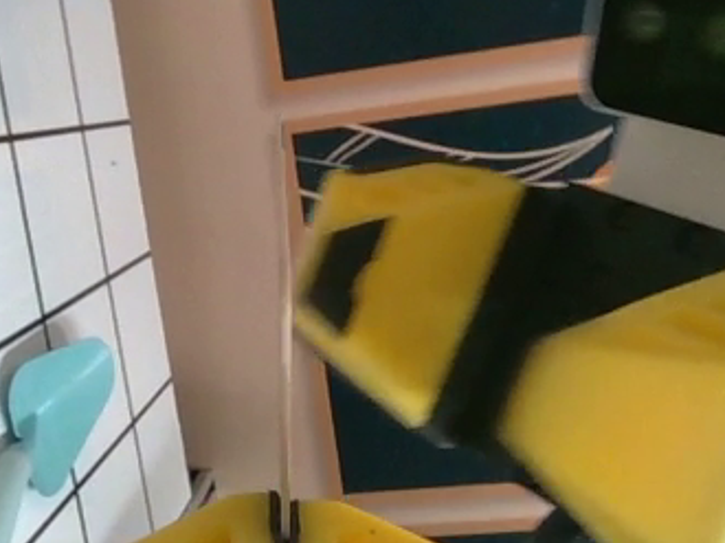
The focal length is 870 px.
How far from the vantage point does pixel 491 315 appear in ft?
0.645

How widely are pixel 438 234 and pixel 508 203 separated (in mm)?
24

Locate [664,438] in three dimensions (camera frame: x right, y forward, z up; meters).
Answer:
(0.040, 0.121, -0.022)

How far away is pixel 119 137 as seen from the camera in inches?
24.10

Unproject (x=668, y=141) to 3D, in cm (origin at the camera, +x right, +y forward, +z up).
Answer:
(6.7, 19.6, 2.9)

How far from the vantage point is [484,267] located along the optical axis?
0.621ft

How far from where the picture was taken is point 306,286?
5.95 inches

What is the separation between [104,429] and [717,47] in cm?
44.9

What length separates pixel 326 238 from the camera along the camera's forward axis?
151 mm

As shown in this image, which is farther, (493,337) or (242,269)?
(242,269)

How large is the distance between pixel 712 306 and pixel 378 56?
22.21 inches

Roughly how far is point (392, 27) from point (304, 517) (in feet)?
2.051

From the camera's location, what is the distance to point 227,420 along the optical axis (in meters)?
0.741

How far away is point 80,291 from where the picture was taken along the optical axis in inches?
20.37

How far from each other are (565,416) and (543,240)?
0.290ft

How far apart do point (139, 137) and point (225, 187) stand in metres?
0.081

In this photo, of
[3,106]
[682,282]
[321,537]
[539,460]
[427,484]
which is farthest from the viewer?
[427,484]

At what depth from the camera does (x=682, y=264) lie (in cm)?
18.7

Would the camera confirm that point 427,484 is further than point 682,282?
Yes

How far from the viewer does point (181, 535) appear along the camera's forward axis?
8.1 centimetres

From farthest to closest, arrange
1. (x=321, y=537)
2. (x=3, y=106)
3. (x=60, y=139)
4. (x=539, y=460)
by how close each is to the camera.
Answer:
(x=60, y=139) → (x=3, y=106) → (x=539, y=460) → (x=321, y=537)

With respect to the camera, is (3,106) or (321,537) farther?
(3,106)

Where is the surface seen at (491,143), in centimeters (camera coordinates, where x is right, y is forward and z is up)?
(9.9, 68.8, 10.0)
